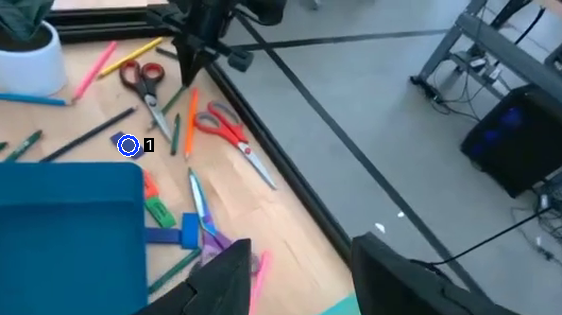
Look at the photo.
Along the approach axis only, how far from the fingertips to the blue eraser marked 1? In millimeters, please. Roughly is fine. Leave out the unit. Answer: 390
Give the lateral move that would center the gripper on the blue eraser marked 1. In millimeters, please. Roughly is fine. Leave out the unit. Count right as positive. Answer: -213
